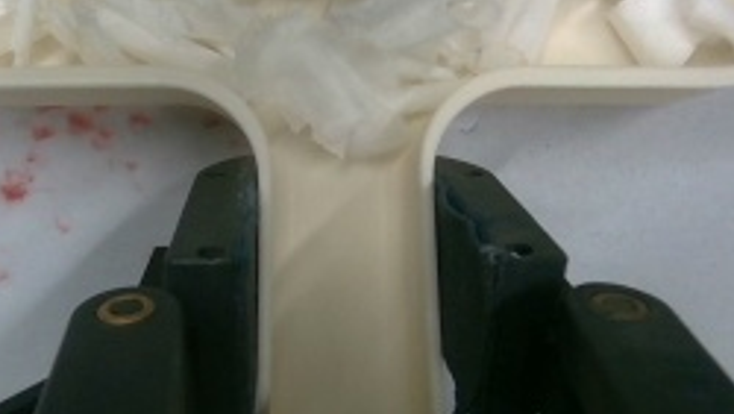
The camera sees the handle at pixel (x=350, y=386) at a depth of 9.3 centimetres.
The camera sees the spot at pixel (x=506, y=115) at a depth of 11.9 centimetres.
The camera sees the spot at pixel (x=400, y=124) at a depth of 9.8 centimetres.
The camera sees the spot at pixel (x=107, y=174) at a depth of 11.1 centimetres.
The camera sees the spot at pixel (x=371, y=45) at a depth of 9.8 centimetres.
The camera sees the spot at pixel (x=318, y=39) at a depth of 9.6 centimetres.
